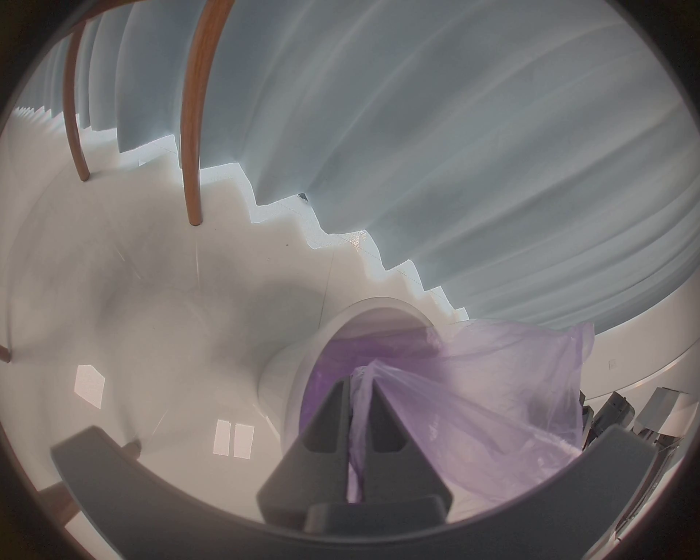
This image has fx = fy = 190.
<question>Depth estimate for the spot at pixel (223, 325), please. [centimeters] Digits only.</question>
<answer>28.5</answer>
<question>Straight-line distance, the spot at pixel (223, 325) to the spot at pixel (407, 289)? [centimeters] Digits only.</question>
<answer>54.8</answer>
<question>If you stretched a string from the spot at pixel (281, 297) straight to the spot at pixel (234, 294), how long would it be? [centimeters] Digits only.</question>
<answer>9.3</answer>
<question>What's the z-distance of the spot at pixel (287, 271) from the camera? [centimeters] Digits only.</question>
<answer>39.9</answer>
